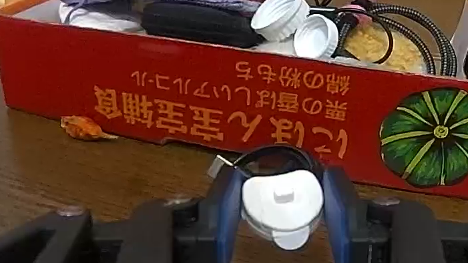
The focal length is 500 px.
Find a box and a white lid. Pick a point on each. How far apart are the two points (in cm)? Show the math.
Box: pixel (416, 132), depth ≈ 24.6 cm
White lid: pixel (282, 207), depth ≈ 11.8 cm
Difference in the image plane ≈ 6.9 cm
Depth difference = 24.6 − 11.8 = 12.8 cm
Distance = √(difference in the image plane² + depth difference²) = √(6.9² + 12.8²) = 14.5 cm
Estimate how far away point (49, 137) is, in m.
0.288
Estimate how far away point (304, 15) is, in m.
0.330
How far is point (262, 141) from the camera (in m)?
0.270
